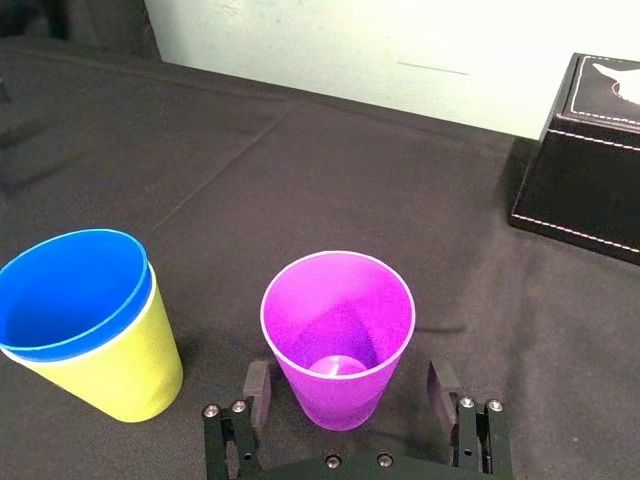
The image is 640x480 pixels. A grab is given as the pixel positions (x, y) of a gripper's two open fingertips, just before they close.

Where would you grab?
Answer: [[245, 343], [428, 346]]

